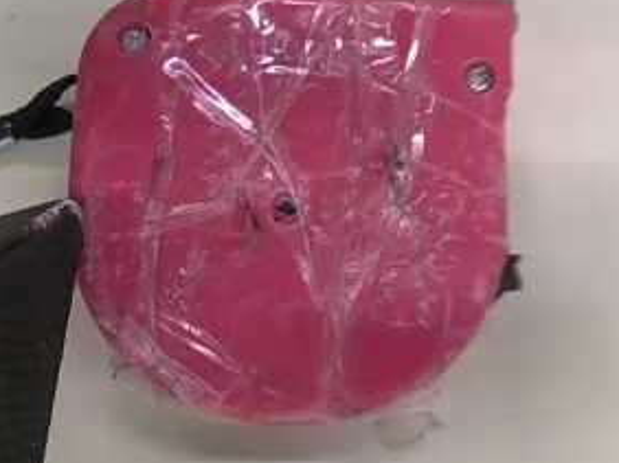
- Is the separation between the red tape measure at (299, 198) and the camera under 200mm? Return a boolean.
- True
- How far does the camera sit from the surface at (124, 358)? I need it in mm.
- 105mm
- quick q: the surface at (343, 376) under 50mm from the cam? Return a boolean.
- False
- what is distance of the surface at (350, 5) to the camera
I need it in mm.
- 110mm
- What's the range from the camera to the surface at (402, 55)? I need it in mm.
- 110mm
- Compute the depth of the surface at (196, 58) in camera coordinates. I need it in mm.
- 107mm
- Estimate the real-world distance between the red tape measure at (299, 198) and the surface at (233, 310). I need it in mm.
- 16mm
- How much distance separates the camera from the surface at (233, 310)? I need it in mm.
- 105mm
